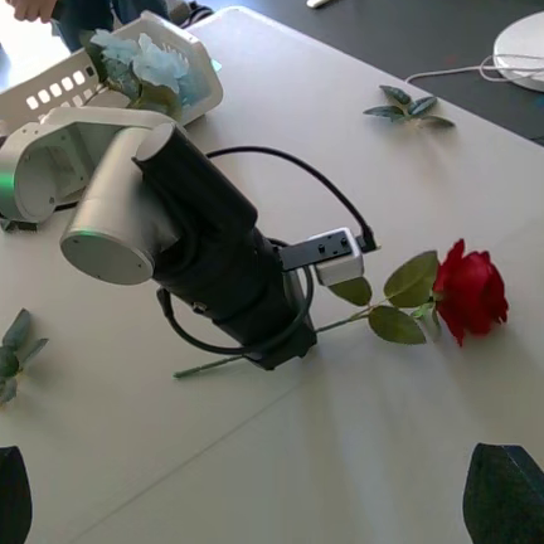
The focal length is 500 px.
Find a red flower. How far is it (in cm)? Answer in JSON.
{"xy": [474, 292], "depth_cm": 44.4}
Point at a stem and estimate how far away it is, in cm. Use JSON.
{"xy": [204, 368], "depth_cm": 52.2}
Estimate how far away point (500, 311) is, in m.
0.455
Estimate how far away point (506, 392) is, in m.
0.424
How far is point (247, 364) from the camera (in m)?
0.511
